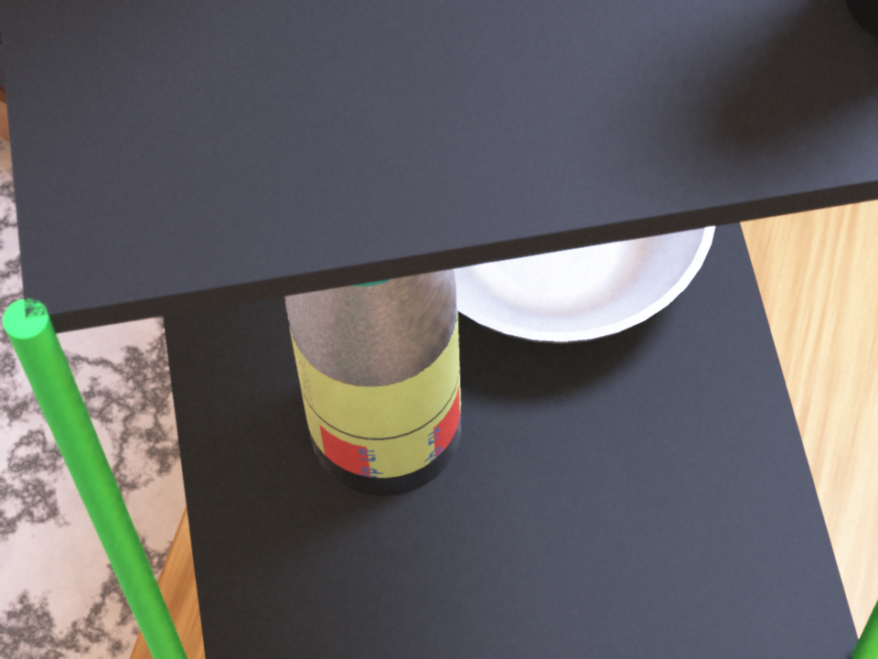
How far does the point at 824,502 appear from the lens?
998mm

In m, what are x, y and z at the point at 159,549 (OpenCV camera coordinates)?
(-0.267, 0.210, 1.952)

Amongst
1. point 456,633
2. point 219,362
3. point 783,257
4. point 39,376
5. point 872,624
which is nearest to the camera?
point 39,376

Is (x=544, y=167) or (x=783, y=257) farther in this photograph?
(x=783, y=257)

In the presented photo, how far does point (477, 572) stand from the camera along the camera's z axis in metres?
0.66

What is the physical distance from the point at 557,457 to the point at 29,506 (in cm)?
137.3

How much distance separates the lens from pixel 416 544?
667mm

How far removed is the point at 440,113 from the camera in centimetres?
39.0

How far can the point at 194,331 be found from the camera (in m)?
0.71

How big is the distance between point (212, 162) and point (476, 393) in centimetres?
31.5

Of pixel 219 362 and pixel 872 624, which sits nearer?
pixel 872 624

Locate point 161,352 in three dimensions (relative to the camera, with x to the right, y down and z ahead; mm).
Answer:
(-279, 23, 2052)

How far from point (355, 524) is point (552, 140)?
0.30m

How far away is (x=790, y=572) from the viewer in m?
0.66

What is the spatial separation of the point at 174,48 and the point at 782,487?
33.7 centimetres

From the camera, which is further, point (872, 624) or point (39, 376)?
point (872, 624)

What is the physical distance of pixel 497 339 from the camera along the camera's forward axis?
2.303 feet

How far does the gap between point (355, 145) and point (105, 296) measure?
0.182 ft

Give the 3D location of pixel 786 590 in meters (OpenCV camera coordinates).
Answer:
(0.112, 0.084, 0.656)

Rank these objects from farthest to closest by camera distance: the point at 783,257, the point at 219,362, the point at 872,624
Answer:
the point at 783,257
the point at 219,362
the point at 872,624

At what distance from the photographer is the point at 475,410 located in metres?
0.69

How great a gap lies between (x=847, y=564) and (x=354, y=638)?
399 mm

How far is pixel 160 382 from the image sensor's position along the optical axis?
2036mm
